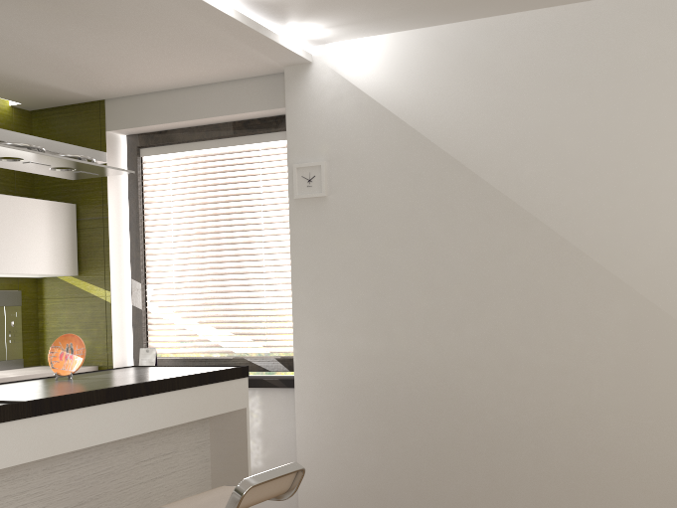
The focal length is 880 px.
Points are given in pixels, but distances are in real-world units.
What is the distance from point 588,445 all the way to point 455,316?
85 cm

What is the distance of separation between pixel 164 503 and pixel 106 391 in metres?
0.88

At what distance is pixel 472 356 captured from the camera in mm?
4235

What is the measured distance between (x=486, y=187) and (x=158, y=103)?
204 cm

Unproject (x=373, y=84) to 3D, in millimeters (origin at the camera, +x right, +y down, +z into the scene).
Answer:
(175, -849, 4491)

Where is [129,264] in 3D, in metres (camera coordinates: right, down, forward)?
(-1.28, 0.07, 5.40)

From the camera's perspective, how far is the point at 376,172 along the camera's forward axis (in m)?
4.47

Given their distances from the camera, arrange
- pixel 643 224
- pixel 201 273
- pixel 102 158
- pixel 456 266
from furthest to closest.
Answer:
1. pixel 201 273
2. pixel 456 266
3. pixel 643 224
4. pixel 102 158

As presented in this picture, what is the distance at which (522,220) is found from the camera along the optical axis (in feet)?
13.7

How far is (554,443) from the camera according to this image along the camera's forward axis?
407 centimetres

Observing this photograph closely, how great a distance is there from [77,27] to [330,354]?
1.97 m

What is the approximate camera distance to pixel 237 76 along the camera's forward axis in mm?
4839

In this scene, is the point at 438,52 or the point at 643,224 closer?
the point at 643,224

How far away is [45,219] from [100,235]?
1.12 feet

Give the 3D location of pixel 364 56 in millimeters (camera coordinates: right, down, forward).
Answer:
(130, -998, 4514)

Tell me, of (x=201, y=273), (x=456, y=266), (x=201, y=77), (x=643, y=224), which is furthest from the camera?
(x=201, y=273)

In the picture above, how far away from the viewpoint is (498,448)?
164 inches

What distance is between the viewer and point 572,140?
410 centimetres

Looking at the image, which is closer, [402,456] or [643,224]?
[643,224]

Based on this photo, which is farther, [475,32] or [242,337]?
[242,337]

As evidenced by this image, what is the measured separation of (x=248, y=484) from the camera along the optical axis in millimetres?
2807

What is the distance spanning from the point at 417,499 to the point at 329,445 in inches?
20.7

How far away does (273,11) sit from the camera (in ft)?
13.4
